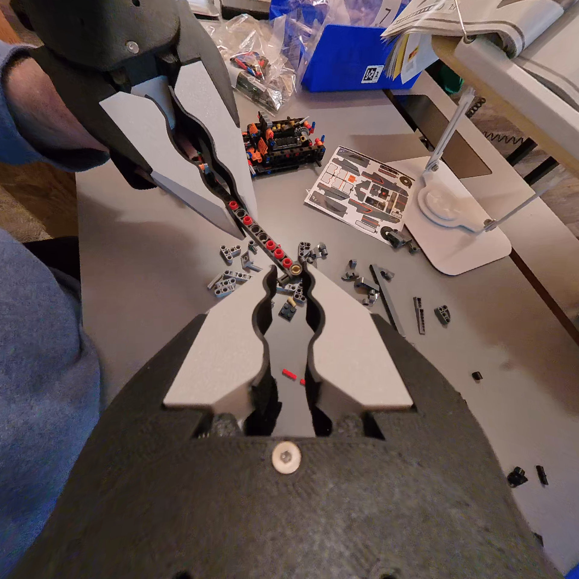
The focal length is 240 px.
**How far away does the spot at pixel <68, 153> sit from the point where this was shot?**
roughly 23.1 cm

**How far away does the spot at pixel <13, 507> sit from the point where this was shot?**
roughly 14.5 cm

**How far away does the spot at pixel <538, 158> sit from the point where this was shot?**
roughly 201.8 cm

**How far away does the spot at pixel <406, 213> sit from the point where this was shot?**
roughly 38.3 cm

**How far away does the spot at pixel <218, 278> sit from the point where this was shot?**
roughly 28.2 cm

